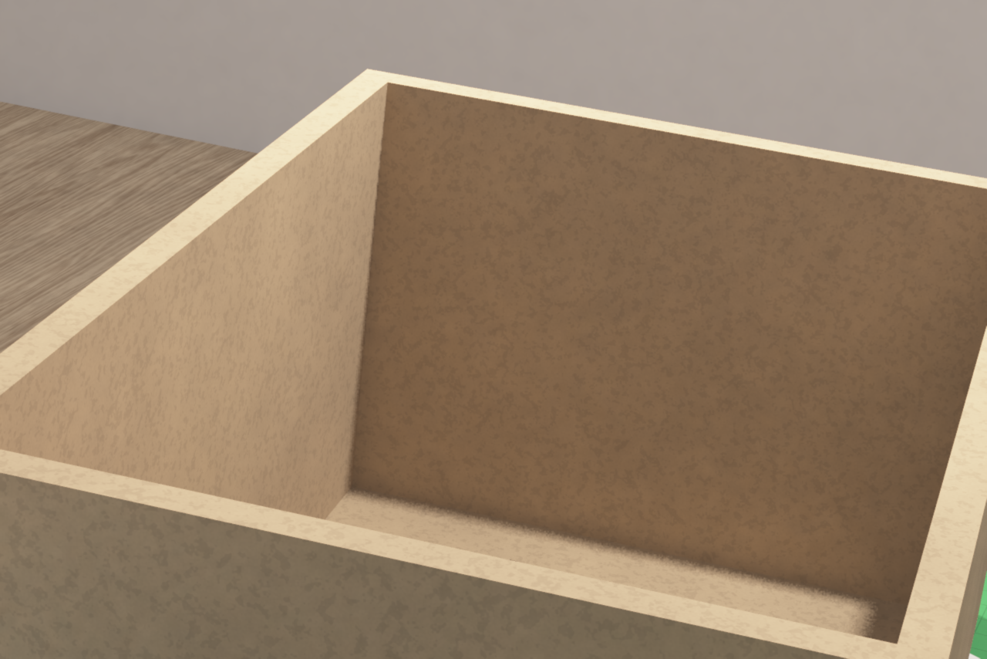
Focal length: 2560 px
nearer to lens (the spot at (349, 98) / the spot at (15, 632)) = spot at (15, 632)
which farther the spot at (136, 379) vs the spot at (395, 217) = spot at (395, 217)
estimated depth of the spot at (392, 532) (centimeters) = 98.3
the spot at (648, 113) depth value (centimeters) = 400.2
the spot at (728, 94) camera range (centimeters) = 395.1
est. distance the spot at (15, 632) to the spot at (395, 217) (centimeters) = 36.9
